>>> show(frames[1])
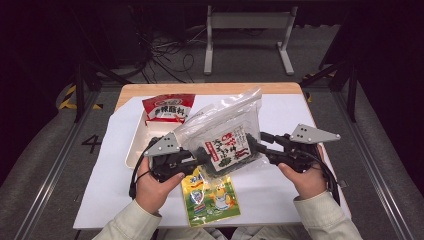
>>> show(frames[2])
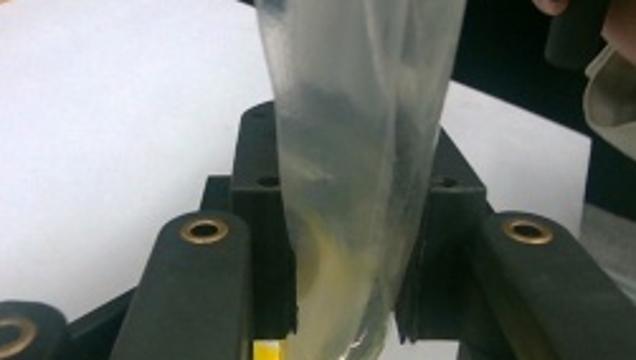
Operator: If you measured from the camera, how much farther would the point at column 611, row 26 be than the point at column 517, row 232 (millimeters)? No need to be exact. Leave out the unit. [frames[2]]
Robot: 194
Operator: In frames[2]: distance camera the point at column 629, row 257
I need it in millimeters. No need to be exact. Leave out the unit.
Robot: 1324
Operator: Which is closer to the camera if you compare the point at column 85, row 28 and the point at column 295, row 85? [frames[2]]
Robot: point at column 295, row 85
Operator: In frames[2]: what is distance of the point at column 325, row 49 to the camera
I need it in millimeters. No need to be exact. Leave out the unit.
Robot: 72
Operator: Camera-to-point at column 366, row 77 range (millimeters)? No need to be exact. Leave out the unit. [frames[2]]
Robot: 72
